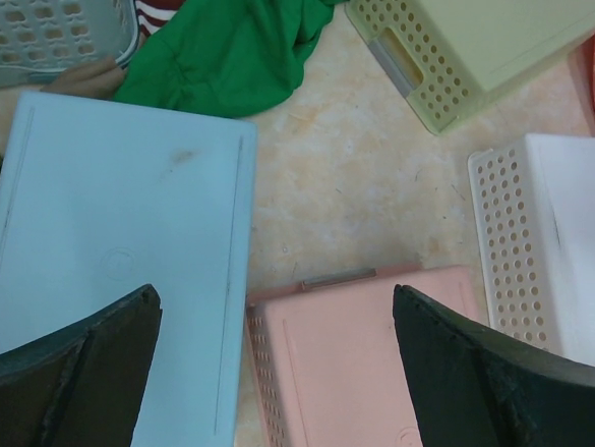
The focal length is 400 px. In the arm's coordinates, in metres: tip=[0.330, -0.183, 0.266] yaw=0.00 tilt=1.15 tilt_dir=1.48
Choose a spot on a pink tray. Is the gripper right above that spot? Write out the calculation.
Pink tray: pixel (338, 417)
Going straight down, the gripper lands at: (237, 327)
Error right in the image: about 0.080 m
Error up in the image: about -0.068 m
Image right, in the arm's axes = (cos(yaw), sin(yaw)) = (cos(0.00), sin(0.00)) = (1.000, 0.000)
Image up, in the arm's axes = (-sin(yaw), cos(yaw)) = (0.000, 1.000)
Move = error right * image right + error up * image up = 0.080 * (1.000, 0.000) + (-0.068) * (0.000, 1.000) = (0.080, -0.068) m
Goal = tip + move = (0.330, -0.183) + (0.080, -0.068) = (0.410, -0.251) m
Distance to move = sqrt(0.080^2 + (-0.068)^2) = 0.105 m
Lined up (within 0.02 m)? 0.105 >= 0.02, so no
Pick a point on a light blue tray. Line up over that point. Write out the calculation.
Light blue tray: pixel (121, 198)
Going straight down, the gripper lands at: (237, 327)
Error right in the image: about -0.093 m
Error up in the image: about 0.095 m
Image right, in the arm's axes = (cos(yaw), sin(yaw)) = (cos(0.00), sin(0.00)) = (1.000, 0.000)
Image up, in the arm's axes = (-sin(yaw), cos(yaw)) = (0.000, 1.000)
Move = error right * image right + error up * image up = -0.093 * (1.000, 0.000) + 0.095 * (0.000, 1.000) = (-0.093, 0.095) m
Goal = tip + move = (0.330, -0.183) + (-0.093, 0.095) = (0.237, -0.088) m
Distance to move = sqrt((-0.093)^2 + 0.095^2) = 0.133 m
Lined up to begin with (within 0.02 m)? 0.133 >= 0.02, so no
